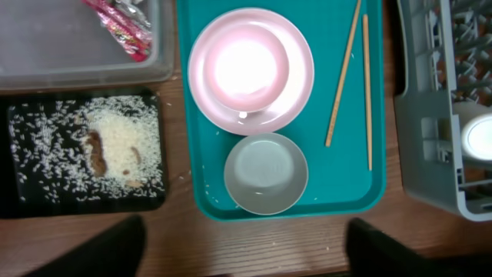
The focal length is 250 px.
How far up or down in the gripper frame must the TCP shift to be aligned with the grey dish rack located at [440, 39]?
up by 49 mm
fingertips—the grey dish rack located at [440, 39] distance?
345 mm
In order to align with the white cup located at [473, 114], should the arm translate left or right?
right
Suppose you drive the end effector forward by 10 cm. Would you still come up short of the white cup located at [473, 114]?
yes
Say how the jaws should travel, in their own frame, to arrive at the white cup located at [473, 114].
right by 281 mm / down by 35 mm / forward by 218 mm
